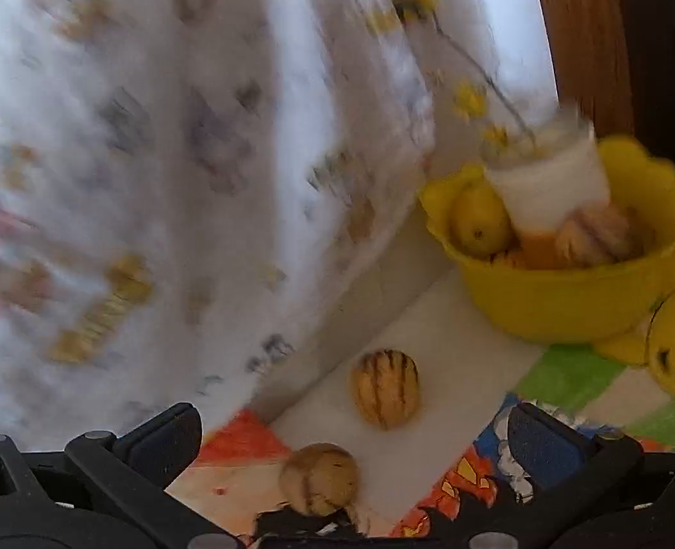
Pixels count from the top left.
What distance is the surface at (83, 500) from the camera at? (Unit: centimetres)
Close to 7.0 centimetres.
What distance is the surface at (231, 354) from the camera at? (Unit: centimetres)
Close to 30.8 centimetres.
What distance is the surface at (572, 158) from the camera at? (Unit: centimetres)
Close to 26.8 centimetres.
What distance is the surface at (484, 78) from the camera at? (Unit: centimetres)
Close to 34.2 centimetres.
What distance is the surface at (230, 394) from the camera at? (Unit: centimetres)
Close to 31.3 centimetres.
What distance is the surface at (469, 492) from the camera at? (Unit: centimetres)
Close to 26.4 centimetres.
